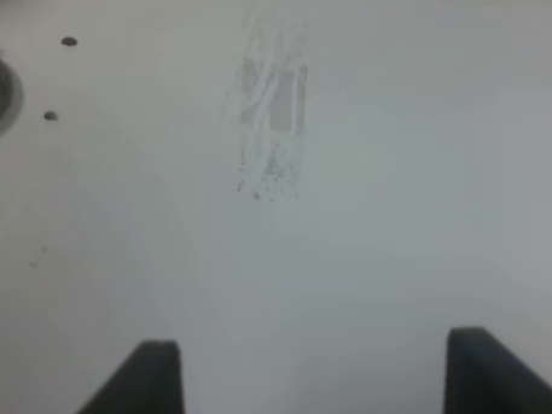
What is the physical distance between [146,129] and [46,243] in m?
0.07

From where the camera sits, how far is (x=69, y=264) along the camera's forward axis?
264 mm

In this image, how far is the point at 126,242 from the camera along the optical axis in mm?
272

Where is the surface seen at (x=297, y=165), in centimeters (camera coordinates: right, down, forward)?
(0.9, -1.7, 30.0)

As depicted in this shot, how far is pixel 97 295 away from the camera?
258 mm

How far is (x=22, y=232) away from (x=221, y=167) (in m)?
0.08

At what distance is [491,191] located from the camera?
29.9 centimetres

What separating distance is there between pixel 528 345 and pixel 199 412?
0.12 m

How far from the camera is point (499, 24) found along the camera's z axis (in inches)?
14.22

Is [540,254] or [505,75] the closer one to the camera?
[540,254]

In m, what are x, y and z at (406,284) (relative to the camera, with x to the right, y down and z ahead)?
(0.048, 0.029, 0.271)

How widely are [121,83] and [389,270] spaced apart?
14.3 centimetres

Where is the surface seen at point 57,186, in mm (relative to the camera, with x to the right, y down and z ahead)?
(-85, -8, 284)

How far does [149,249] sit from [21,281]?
4.6cm

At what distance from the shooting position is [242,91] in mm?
322

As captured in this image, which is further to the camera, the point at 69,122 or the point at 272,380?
the point at 69,122

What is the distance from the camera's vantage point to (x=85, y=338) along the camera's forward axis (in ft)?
0.81

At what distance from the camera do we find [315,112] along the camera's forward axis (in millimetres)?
318

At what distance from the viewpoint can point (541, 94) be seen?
334 millimetres

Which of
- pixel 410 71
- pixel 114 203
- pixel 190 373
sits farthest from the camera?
pixel 410 71

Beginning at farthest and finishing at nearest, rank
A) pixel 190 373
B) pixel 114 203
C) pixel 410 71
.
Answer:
1. pixel 410 71
2. pixel 114 203
3. pixel 190 373

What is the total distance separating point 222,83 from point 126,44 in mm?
50

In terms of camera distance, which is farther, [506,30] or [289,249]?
[506,30]
